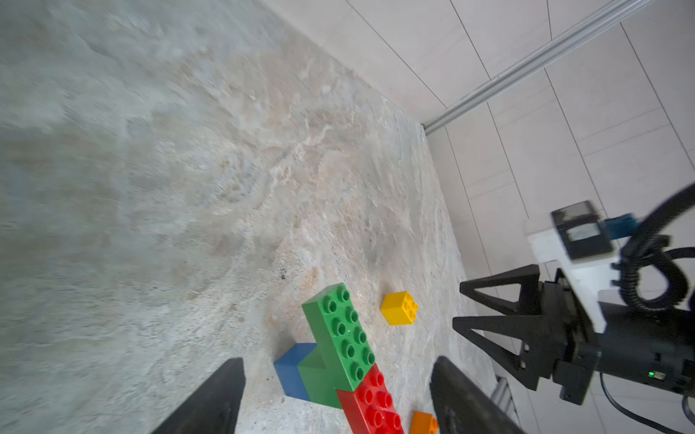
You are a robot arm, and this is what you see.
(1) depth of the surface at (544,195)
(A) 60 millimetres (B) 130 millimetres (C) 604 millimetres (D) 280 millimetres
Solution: (C) 604 millimetres
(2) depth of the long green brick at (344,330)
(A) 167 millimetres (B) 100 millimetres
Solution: (A) 167 millimetres
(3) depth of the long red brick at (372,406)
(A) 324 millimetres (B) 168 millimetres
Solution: (B) 168 millimetres
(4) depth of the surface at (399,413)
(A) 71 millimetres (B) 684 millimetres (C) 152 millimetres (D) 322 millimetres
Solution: (D) 322 millimetres
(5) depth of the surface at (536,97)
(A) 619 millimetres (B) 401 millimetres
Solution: (A) 619 millimetres
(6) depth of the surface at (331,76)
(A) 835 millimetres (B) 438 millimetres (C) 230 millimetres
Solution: (B) 438 millimetres
